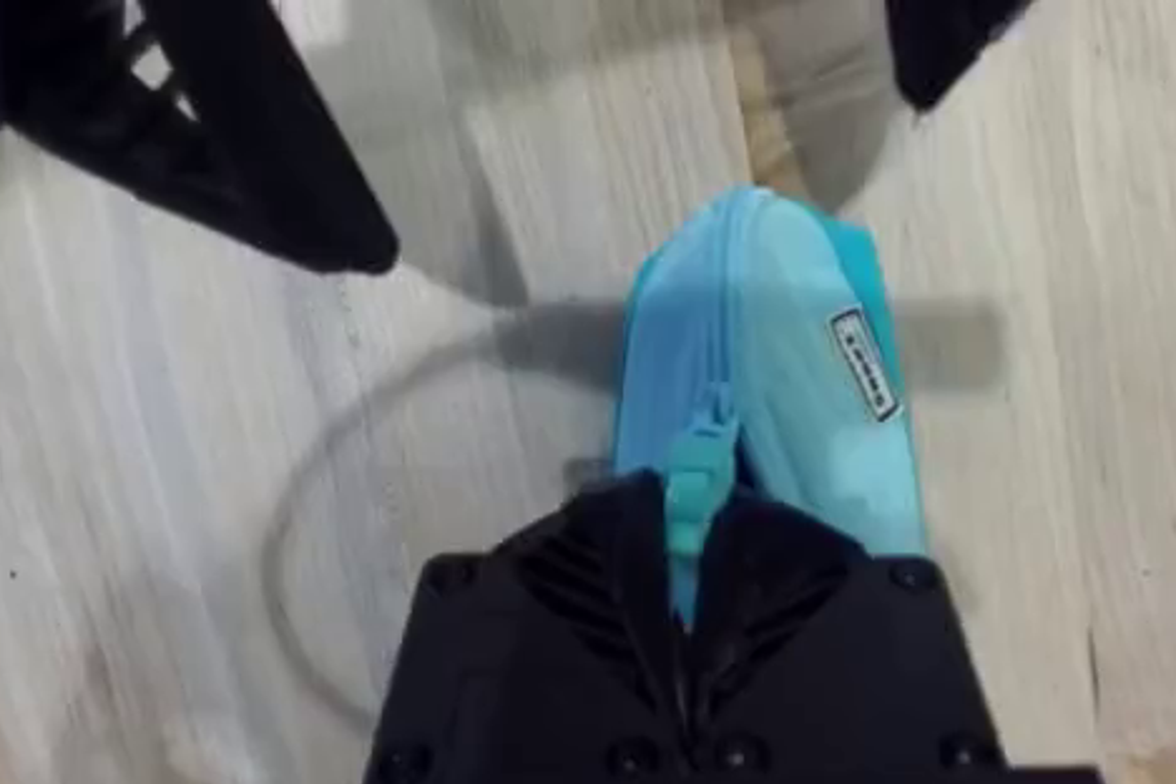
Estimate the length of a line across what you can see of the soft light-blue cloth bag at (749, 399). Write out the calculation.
Real size ≈ 8.6 cm
Edges: (616, 421), (901, 375)
Size in pixels = √((901 − 616)² + (421 − 375)²) = 289 px
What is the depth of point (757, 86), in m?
0.29
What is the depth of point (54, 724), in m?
0.32
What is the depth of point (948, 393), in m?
0.31
